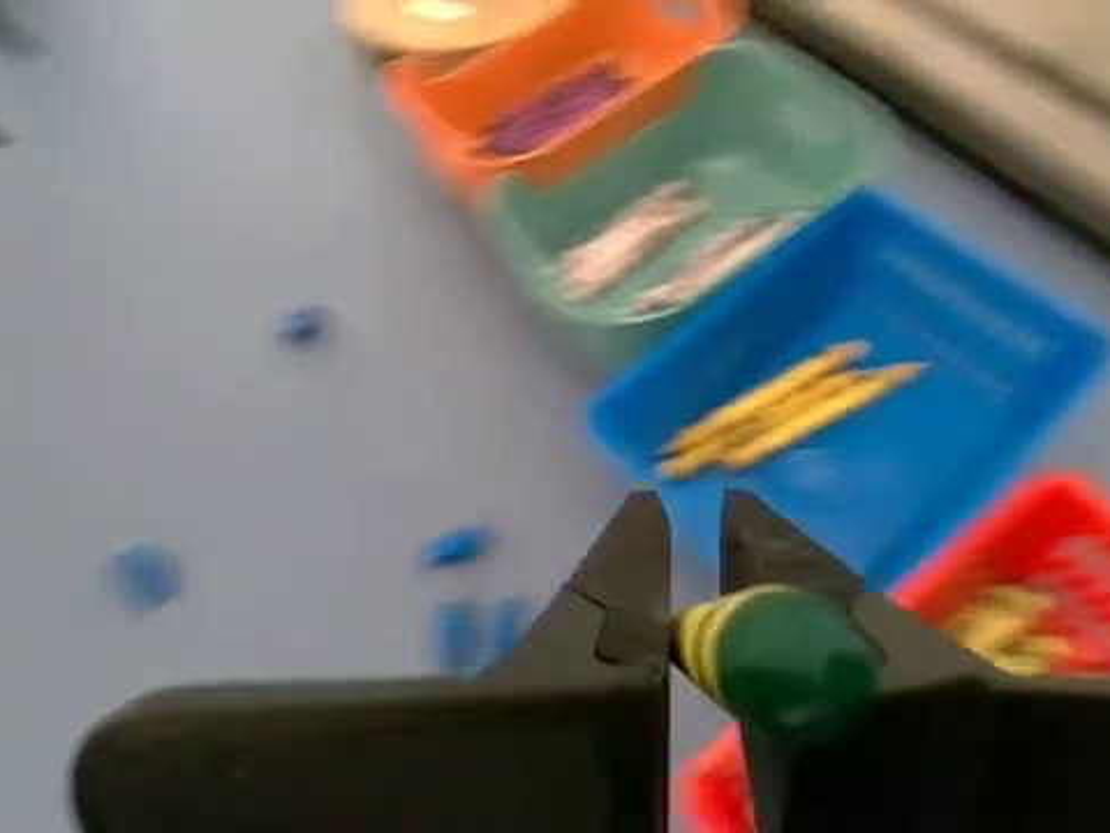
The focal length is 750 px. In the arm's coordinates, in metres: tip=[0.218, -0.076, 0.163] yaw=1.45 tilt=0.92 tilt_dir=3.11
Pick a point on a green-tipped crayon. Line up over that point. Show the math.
Green-tipped crayon: pixel (775, 653)
Where the gripper would land: (709, 733)
Offset right in the picture ≈ 0.006 m
Offset up in the picture ≈ -0.026 m, after correcting for the viewing angle (in raw pixels, the point is above the landing spot)
Picture right, in the arm's axes = (cos(yaw), sin(yaw)) = (cos(1.45), sin(1.45)) = (0.121, 0.993)
Picture up, in the arm's axes = (-sin(yaw), cos(yaw)) = (-0.993, 0.121)
Move = offset right * picture right + offset up * picture up = 0.006 * (0.121, 0.993) + (-0.026) * (-0.993, 0.121) = (0.027, 0.003) m
Goal = tip + move = (0.218, -0.076) + (0.027, 0.003) = (0.245, -0.073) m
Distance to move = sqrt(0.027^2 + 0.003^2) = 0.027 m
Lined up to begin with (within 0.02 m)? 0.027 >= 0.02, so no
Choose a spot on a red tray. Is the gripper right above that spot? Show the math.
Red tray: pixel (1088, 588)
Where the gripper would land: (709, 733)
Offset right in the picture ≈ 0.121 m
Offset up in the picture ≈ 0.036 m
Picture right, in the arm's axes = (cos(yaw), sin(yaw)) = (cos(1.45), sin(1.45)) = (0.121, 0.993)
Picture up, in the arm's axes = (-sin(yaw), cos(yaw)) = (-0.993, 0.121)
Move = offset right * picture right + offset up * picture up = 0.121 * (0.121, 0.993) + 0.036 * (-0.993, 0.121) = (-0.021, 0.125) m
Goal = tip + move = (0.218, -0.076) + (-0.021, 0.125) = (0.197, 0.049) m
Distance to move = sqrt((-0.021)^2 + 0.125^2) = 0.127 m
Lined up (within 0.02 m)? 0.127 >= 0.02, so no
